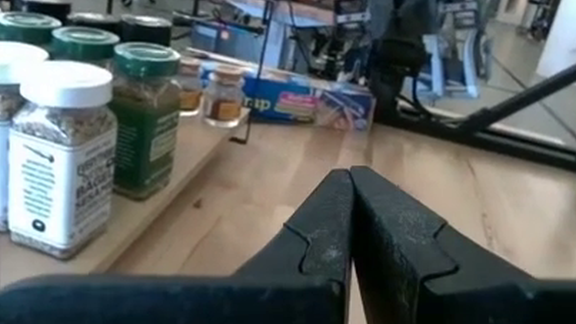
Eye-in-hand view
A ruler laid along the jars near (63, 154) would read about 99 mm.
From the viewpoint of this photo, the jars near (63, 154) is 216 mm away.
